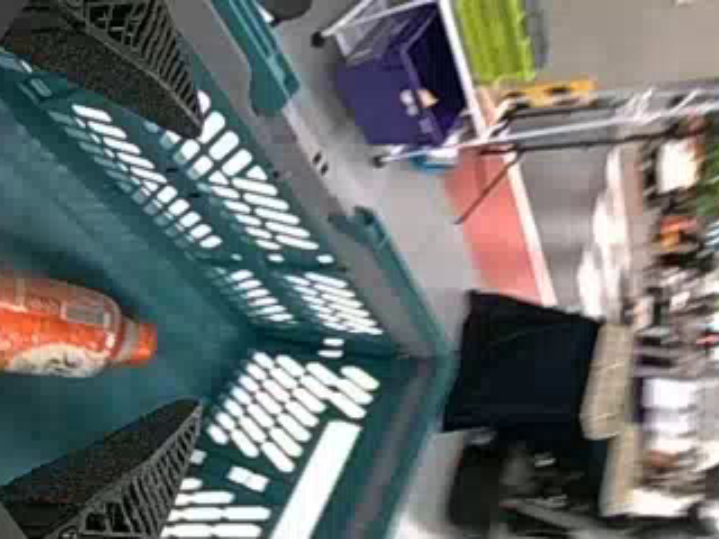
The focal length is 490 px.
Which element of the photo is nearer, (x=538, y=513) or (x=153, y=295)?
(x=153, y=295)

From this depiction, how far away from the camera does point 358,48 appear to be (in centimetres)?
179.0

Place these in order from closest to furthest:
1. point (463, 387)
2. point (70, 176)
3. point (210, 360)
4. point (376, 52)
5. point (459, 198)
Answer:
point (70, 176) < point (210, 360) < point (376, 52) < point (463, 387) < point (459, 198)

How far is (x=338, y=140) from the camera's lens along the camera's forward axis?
6.927 ft

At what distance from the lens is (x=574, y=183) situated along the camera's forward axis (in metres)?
4.82

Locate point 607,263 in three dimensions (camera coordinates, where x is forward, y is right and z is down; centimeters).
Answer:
(578.0, 307.9, -7.0)

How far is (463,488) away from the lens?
258.4cm

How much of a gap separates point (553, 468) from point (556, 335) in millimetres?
853

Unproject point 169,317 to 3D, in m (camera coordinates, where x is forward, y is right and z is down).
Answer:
(0.481, -0.180, 0.046)

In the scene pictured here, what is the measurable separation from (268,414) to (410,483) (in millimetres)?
164

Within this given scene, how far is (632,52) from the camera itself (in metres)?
1.66

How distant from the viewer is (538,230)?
13.876 feet

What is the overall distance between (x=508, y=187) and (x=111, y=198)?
3.79m

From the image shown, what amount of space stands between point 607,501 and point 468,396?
92.0 cm

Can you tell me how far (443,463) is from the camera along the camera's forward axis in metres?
2.69

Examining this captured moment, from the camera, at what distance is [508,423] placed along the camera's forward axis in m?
2.47

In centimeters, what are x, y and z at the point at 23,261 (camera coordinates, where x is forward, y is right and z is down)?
(38.9, -25.4, -0.6)

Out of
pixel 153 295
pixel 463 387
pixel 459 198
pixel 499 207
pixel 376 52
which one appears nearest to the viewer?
pixel 153 295

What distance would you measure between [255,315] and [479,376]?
2276 millimetres

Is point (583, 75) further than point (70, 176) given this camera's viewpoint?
Yes

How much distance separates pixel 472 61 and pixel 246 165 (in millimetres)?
1572

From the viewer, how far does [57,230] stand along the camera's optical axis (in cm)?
40.6
